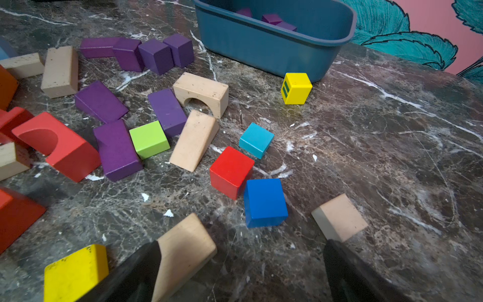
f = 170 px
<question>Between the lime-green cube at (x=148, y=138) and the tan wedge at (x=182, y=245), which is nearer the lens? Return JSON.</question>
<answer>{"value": "tan wedge"}</answer>
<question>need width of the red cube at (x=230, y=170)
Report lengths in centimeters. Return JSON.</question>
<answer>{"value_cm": 3.1}</answer>
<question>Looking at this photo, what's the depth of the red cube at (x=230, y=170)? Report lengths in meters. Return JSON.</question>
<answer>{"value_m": 0.144}</answer>
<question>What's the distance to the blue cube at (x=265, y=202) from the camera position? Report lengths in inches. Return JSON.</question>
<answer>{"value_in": 5.2}</answer>
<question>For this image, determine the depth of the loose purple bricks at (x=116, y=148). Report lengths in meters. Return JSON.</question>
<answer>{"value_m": 0.165}</answer>
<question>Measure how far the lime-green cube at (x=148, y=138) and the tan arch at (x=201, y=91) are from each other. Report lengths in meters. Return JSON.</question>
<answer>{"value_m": 0.075}</answer>
